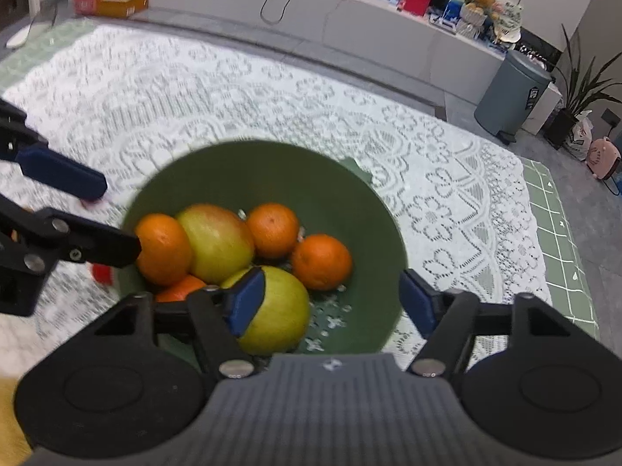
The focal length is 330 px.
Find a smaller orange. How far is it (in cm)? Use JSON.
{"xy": [322, 262], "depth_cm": 24.8}
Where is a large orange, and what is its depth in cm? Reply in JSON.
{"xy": [164, 258], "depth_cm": 18.1}
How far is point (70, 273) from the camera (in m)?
0.217
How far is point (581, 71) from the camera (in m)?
1.409
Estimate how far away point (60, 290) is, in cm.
20.3
